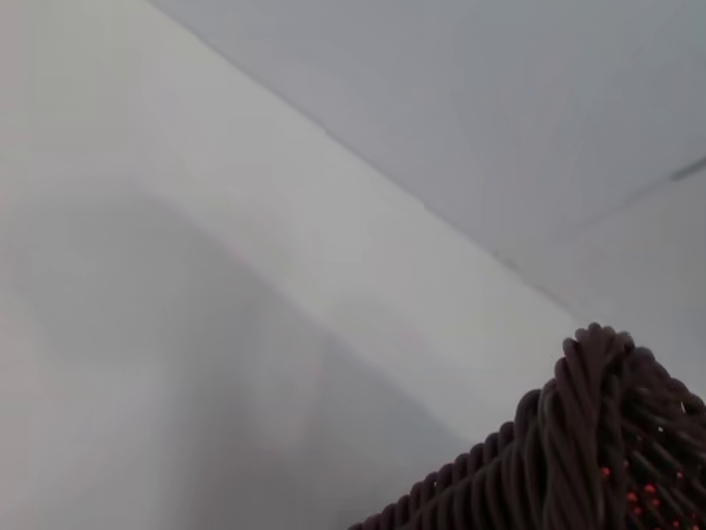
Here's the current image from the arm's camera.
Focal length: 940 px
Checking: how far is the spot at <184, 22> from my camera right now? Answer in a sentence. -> The spot at <184, 22> has a depth from the camera of 17.3 in.
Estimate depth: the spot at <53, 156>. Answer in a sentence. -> In this image, the depth of the spot at <53, 156> is roughly 13.1 in.
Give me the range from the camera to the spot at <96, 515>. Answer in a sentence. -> The depth of the spot at <96, 515> is 10.8 in.
